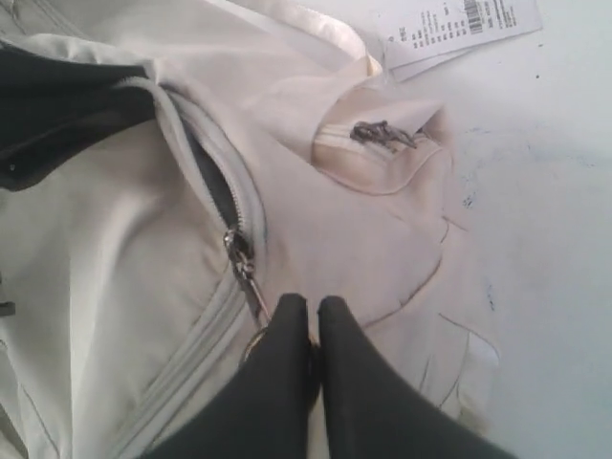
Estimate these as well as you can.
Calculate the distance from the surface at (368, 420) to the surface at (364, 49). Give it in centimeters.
approx. 33.1 cm
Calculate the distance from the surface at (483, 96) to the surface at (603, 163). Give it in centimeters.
approx. 8.6 cm
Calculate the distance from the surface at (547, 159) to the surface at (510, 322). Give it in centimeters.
approx. 10.8 cm
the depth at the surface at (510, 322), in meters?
approx. 0.301 m
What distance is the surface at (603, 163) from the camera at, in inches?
approx. 11.7 in
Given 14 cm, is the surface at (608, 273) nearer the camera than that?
nope
